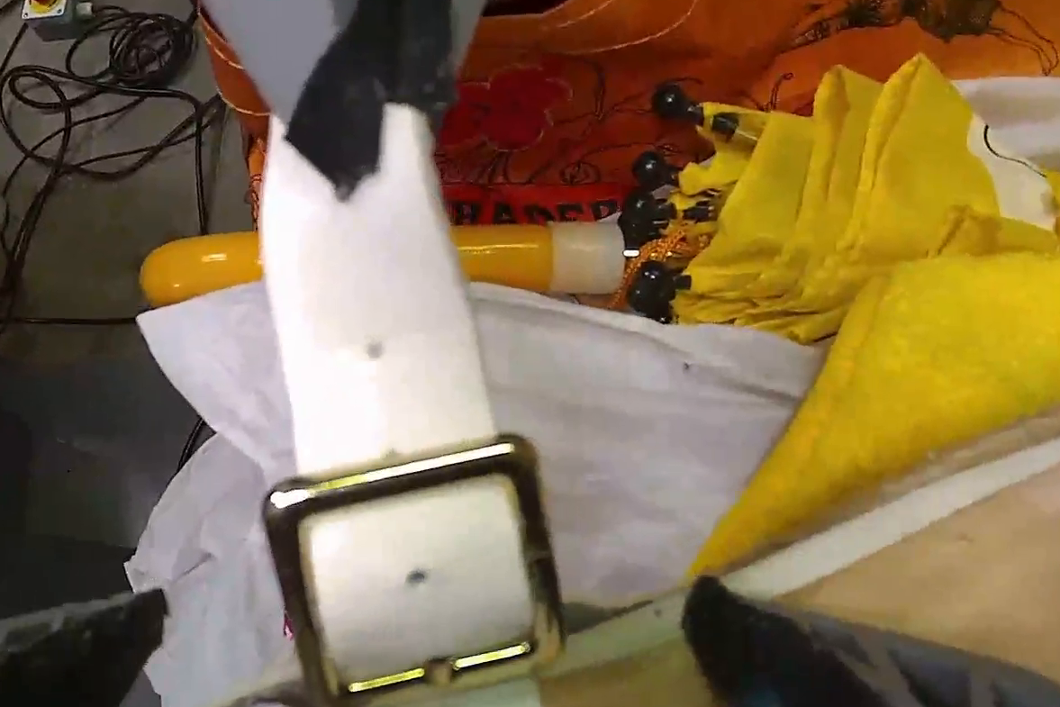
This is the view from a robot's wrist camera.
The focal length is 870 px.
Operator: Measure the width of the gold metal buckle from the image.
Robot: 0.029 metres
Operator: How far into the scene is the gold metal buckle, counting from the camera?
Robot: 0.092 metres
